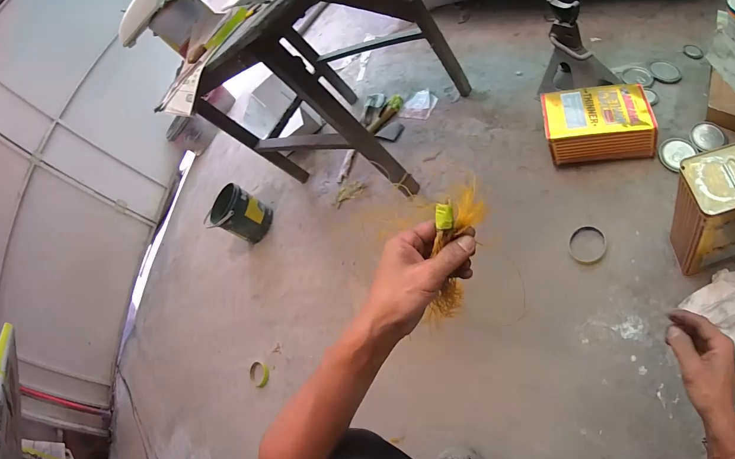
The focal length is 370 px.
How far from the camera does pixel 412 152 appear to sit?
42.14 inches

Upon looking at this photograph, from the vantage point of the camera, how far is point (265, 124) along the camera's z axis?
1.479m

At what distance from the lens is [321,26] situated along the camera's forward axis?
221.9 cm

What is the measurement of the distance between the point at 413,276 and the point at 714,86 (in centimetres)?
74.6

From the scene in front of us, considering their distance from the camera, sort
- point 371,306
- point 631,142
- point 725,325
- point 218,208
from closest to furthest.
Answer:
point 371,306
point 725,325
point 631,142
point 218,208

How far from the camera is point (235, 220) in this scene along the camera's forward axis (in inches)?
52.75

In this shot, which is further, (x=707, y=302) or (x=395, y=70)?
(x=395, y=70)

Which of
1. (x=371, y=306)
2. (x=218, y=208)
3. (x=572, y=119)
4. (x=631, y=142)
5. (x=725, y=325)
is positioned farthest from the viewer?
(x=218, y=208)

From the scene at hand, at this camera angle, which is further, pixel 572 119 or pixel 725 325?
pixel 572 119

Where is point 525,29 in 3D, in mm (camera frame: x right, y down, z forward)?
(523, -757, 1099)

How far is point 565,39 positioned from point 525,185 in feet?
1.238

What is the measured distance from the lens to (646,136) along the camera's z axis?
0.574 meters

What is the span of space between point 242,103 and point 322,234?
2.026m

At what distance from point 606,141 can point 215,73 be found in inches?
31.33

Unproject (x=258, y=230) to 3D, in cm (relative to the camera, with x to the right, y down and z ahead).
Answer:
(-42.3, -0.5, 137.1)

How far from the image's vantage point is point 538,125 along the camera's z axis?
0.848 metres

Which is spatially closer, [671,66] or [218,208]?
[671,66]

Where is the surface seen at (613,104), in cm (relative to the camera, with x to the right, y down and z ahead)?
(51.5, -29.9, 63.2)

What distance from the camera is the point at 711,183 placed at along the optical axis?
33.4 cm

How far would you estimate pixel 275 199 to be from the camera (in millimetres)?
1477

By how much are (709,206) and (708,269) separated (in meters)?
0.268

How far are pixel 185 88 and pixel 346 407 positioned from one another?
2.347 feet

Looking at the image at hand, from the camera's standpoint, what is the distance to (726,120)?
47.3 centimetres
